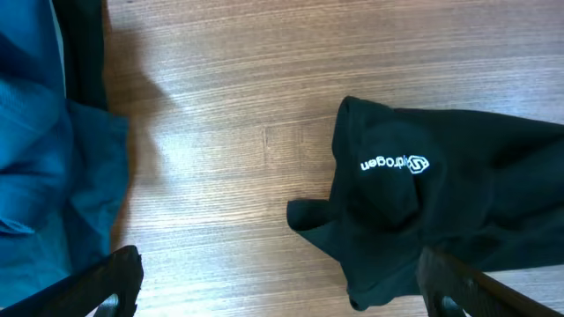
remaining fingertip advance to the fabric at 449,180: 176mm
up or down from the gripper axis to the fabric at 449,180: down
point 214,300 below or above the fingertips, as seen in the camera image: below
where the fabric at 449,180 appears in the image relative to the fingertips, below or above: above
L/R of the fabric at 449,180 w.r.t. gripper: right
